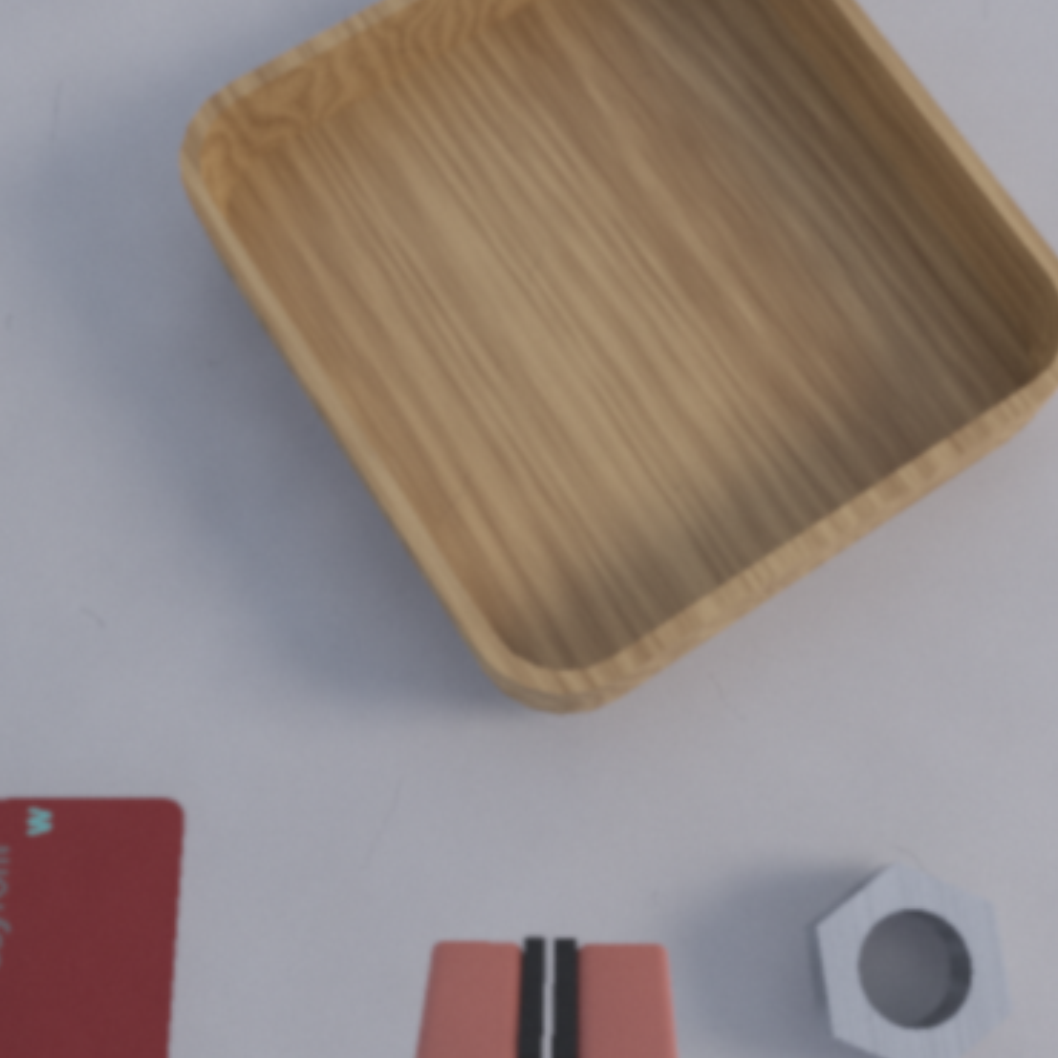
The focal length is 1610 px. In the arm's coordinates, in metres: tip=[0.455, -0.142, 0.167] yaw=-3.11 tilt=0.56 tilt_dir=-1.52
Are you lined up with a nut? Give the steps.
Nut: pixel (967, 979)
Spot straight below the gripper: (554, 970)
Offset right in the picture ≈ 0.059 m
Offset up in the picture ≈ 0.000 m
Picture right, in the arm's axes = (cos(yaw), sin(yaw)) = (cos(-3.11), sin(-3.11)) = (-1.000, -0.032)
Picture up, in the arm's axes = (-sin(yaw), cos(yaw)) = (0.032, -1.000)
Move = offset right × picture right + offset up × picture up = 0.059 × (-1.000, -0.032) + 0.000 × (0.032, -1.000) = (-0.059, -0.002) m
Target = tip + move = (0.455, -0.142) + (-0.059, -0.002) = (0.396, -0.144) m
Length of the move = √((-0.059)² + (-0.002)²) = 0.059 m
Lined up (within 0.02 m)? 0.059 ≥ 0.02, so no
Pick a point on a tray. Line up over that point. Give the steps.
Tray: pixel (629, 270)
Spot straight below the gripper: (554, 970)
Offset right in the picture ≈ 0.010 m
Offset up in the picture ≈ 0.111 m
Picture right, in the arm's axes = (cos(yaw), sin(yaw)) = (cos(-3.11), sin(-3.11)) = (-1.000, -0.032)
Picture up, in the arm's axes = (-sin(yaw), cos(yaw)) = (0.032, -1.000)
Move = offset right × picture right + offset up × picture up = 0.010 × (-1.000, -0.032) + 0.111 × (0.032, -1.000) = (-0.006, -0.111) m
Target = tip + move = (0.455, -0.142) + (-0.006, -0.111) = (0.449, -0.253) m
Length of the move = √((-0.006)² + (-0.111)²) = 0.111 m
Lined up before moving (within 0.02 m)? 0.111 ≥ 0.02, so no
